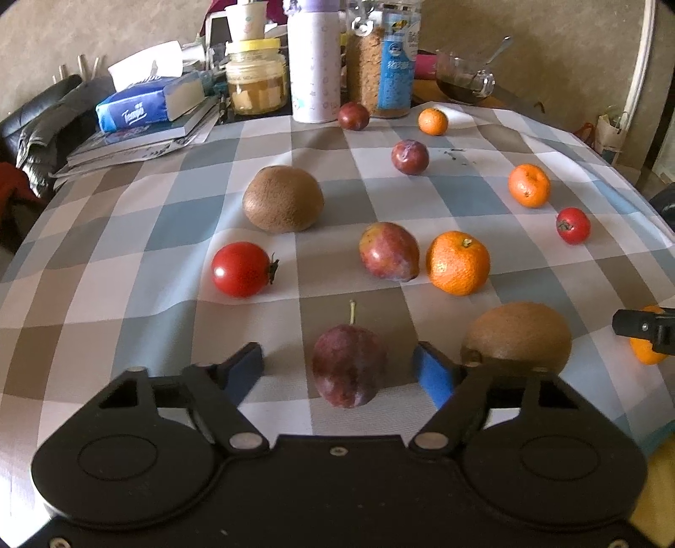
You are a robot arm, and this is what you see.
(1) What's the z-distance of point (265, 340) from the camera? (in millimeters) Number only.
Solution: 169
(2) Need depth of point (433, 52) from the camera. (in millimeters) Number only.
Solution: 1209
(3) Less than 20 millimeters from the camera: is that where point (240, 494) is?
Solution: No.
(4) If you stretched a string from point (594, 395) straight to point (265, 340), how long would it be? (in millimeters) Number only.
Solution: 206
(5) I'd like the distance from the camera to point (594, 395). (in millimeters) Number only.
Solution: 136
